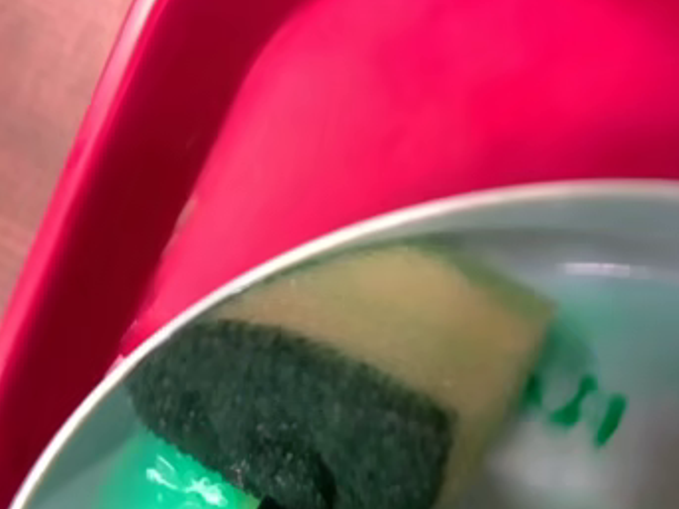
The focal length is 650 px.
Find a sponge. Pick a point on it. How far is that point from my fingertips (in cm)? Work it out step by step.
Where the fingertips would meet: at (339, 500), depth ≈ 9.5 cm
Sponge: at (333, 391), depth ≈ 7.6 cm
Ahead = object depth − fingertip depth = 7.6 − 9.5 = -1.9 cm
Right of the fingertips ≈ -0.1 cm
Down from the fingertips ≈ -2.0 cm
Total distance = √(ahead² + right² + down²) = √((-1.9)² + (-0.1)² + (-2.0)²) = 2.8 cm
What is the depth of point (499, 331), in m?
0.087
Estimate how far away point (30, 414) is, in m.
0.104
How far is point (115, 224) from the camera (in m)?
0.098
